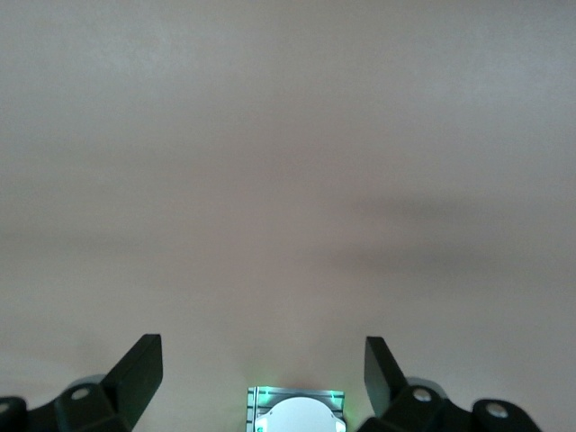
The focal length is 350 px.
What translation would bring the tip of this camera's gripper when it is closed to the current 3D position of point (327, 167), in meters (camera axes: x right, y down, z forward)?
(0.070, -0.140, 0.401)

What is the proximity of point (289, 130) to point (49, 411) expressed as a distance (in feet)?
1.61

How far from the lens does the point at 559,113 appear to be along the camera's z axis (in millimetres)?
543

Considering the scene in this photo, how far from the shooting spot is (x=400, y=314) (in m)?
0.65

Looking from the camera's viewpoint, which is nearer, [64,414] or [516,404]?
[64,414]

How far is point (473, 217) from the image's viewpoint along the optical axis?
23.31 inches

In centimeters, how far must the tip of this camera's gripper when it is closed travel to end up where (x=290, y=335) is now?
52.1

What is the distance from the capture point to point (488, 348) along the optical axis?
26.45 inches

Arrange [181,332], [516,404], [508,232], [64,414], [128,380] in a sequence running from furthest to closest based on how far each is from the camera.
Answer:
[516,404] → [181,332] → [508,232] → [128,380] → [64,414]

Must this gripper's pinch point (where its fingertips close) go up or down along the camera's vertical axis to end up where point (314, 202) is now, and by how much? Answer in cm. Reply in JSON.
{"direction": "up", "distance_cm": 8.4}

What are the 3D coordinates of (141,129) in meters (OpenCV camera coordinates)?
(-0.233, -0.139, 0.544)

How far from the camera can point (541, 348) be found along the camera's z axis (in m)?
0.67

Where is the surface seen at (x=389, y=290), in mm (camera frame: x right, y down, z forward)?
(180, 132, 632)

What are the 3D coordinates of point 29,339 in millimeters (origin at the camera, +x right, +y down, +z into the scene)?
(-496, 233, 655)

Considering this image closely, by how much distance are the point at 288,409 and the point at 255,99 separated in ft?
1.90

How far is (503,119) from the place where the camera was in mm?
545

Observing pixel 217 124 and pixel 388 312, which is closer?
pixel 217 124

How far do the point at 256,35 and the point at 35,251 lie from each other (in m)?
0.52

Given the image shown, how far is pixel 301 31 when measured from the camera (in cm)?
50.5

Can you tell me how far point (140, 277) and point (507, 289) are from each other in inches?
26.21

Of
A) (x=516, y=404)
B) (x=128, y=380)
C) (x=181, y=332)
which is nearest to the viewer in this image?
(x=128, y=380)

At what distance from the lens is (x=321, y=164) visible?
0.56m

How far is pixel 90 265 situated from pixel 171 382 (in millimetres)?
281

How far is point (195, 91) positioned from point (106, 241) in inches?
11.80

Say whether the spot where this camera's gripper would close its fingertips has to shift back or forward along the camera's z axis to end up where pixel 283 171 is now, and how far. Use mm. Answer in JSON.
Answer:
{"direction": "forward", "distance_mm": 402}

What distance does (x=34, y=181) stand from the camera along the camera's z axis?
0.57 metres

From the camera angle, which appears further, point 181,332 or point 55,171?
point 181,332
